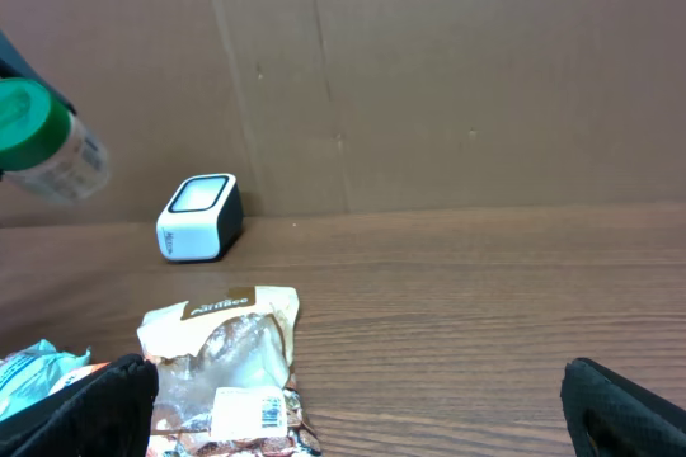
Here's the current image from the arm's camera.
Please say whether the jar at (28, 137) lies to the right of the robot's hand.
no
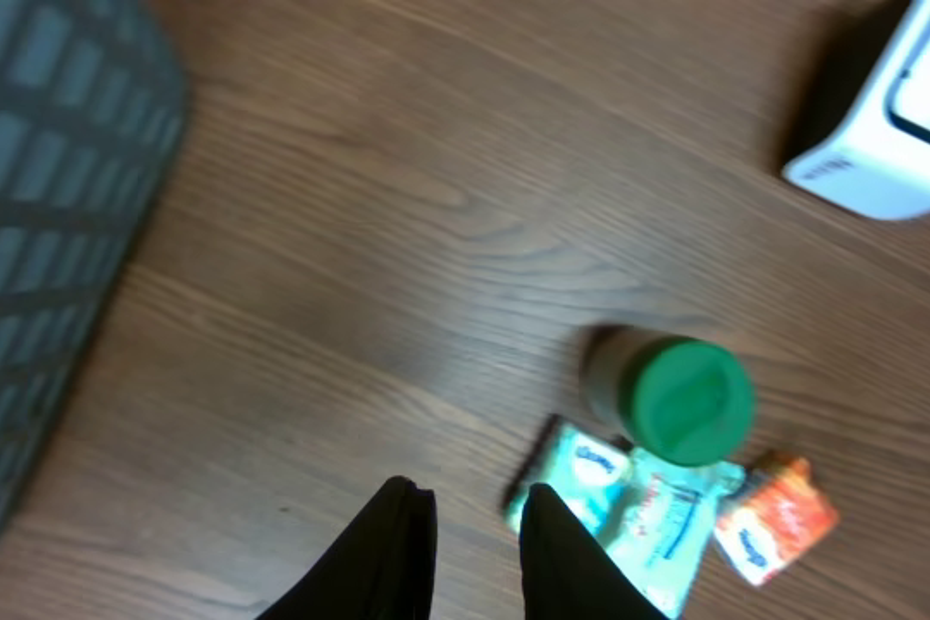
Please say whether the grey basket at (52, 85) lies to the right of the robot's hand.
no
